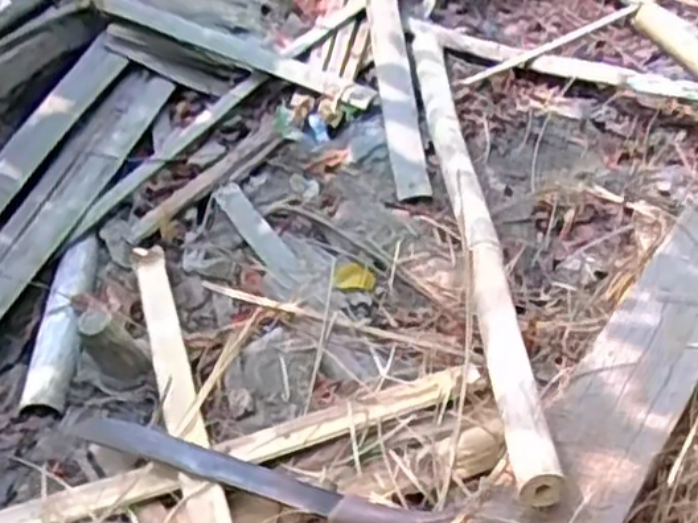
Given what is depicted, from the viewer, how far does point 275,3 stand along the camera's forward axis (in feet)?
5.163

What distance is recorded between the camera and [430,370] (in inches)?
36.59

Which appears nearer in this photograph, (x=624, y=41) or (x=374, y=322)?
(x=374, y=322)

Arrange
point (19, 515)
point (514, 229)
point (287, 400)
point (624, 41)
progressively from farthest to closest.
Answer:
point (624, 41)
point (514, 229)
point (287, 400)
point (19, 515)

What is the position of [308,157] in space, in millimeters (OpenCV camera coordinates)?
(-52, -140, 1238)

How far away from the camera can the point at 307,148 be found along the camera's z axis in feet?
4.087

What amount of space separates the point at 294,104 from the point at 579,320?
1.850 ft

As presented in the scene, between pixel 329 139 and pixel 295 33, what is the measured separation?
330mm

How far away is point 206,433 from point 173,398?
60 mm

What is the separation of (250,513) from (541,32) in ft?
3.052

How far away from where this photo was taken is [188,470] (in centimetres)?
85.5

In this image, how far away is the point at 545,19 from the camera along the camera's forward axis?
144.3cm

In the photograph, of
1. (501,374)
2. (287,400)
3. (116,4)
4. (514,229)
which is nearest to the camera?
(501,374)

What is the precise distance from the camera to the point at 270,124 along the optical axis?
50.16 inches

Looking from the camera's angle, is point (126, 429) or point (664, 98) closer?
point (126, 429)

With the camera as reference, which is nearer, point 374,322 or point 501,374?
point 501,374

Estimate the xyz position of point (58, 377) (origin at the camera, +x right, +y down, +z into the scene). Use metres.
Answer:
(-0.319, 0.131, 1.018)

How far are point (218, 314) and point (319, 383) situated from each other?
0.648 ft

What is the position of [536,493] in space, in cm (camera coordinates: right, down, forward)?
(14.1, 17.5, 63.5)

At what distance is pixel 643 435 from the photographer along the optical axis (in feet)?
2.283

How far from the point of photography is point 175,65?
1.453 meters

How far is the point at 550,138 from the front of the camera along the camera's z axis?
1.187m

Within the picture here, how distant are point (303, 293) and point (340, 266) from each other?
5.7 cm
